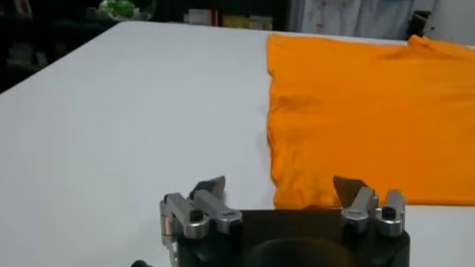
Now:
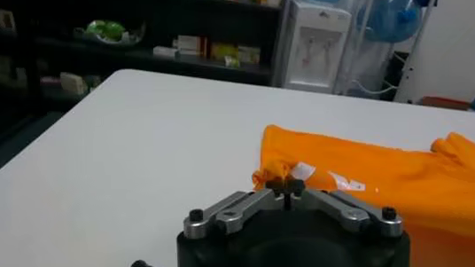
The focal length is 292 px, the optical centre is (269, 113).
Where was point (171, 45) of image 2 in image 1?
[182, 20]
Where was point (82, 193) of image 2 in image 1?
[81, 116]
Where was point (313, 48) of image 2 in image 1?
[326, 10]
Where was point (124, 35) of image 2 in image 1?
[135, 11]
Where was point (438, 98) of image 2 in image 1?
hidden
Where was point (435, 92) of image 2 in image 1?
hidden
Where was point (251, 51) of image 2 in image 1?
[263, 21]
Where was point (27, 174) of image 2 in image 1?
[27, 101]
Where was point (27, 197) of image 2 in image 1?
[25, 119]
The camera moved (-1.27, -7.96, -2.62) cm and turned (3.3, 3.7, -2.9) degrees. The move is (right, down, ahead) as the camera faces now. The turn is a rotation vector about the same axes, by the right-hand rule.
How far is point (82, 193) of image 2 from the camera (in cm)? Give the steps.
In image 1: (81, 116)
Lens distortion: small
Without the rotation = (81, 116) rotated by (-3.3, -3.7, 2.9) degrees = (53, 123)
Parallax in y = 123 - 193 = -70 px
Pixels from centre = 123 - 113 = 10 px
Depth = (focal length * move down - pixels from centre * move ahead) / parallax = (292 * (-7.96) - 10 * (-2.62)) / (-70) = (-2324.32 - (-26.2)) / (-70) = -2298.12 / (-70) = 32.8 cm
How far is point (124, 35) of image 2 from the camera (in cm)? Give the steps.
In image 1: (135, 11)
Lens distortion: small
Without the rotation = (135, 11) rotated by (-3.3, -3.7, 2.9) degrees = (119, 19)
Parallax in y = 19 - 35 = -16 px
Pixels from centre = 19 - 113 = -94 px
Depth = (focal length * move down - pixels from centre * move ahead) / parallax = (292 * (-7.96) - (-94) * (-2.62)) / (-16) = (-2324.32 - 246.28) / (-16) = -2570.6 / (-16) = 160.7 cm
